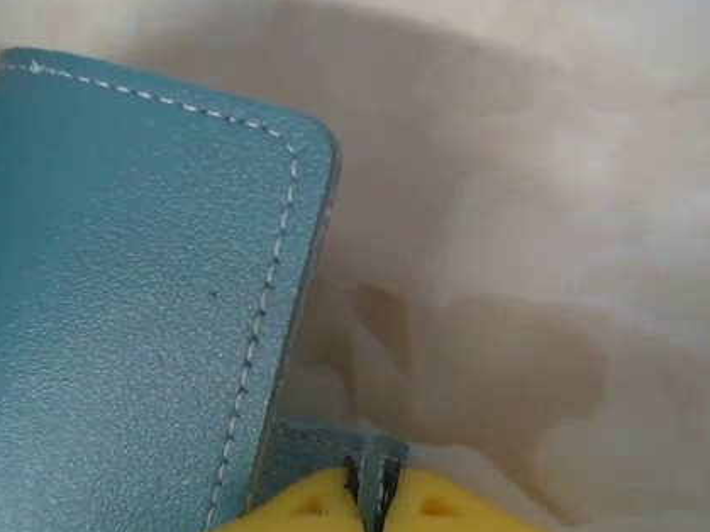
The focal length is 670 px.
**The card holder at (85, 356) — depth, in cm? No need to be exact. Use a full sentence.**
From the look of it, the card holder at (85, 356) is 9 centimeters from the camera.

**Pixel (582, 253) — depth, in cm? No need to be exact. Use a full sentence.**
From the look of it, pixel (582, 253) is 10 centimeters from the camera.

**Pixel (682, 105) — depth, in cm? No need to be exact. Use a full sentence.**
From the look of it, pixel (682, 105) is 9 centimeters from the camera.

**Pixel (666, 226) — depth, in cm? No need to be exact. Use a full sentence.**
From the look of it, pixel (666, 226) is 9 centimeters from the camera.

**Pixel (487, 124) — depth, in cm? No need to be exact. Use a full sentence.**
From the look of it, pixel (487, 124) is 10 centimeters from the camera.

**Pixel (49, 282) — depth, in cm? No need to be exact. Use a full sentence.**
From the look of it, pixel (49, 282) is 9 centimeters from the camera.

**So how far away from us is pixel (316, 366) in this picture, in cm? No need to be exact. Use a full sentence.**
Looking through the camera, pixel (316, 366) is about 11 centimeters away.

